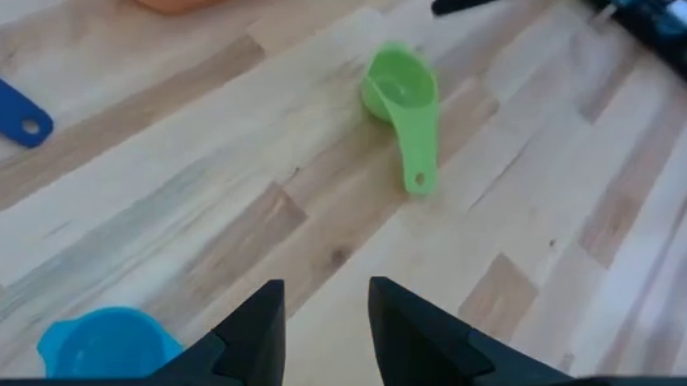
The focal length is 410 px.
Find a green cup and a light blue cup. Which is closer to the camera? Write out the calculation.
Green cup: at (400, 85), depth ≈ 38.9 cm
Light blue cup: at (113, 343), depth ≈ 23.4 cm
Depths: 23.4 < 38.9
Answer: light blue cup
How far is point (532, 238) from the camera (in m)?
0.384
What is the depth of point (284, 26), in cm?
39.6
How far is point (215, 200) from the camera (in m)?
0.303
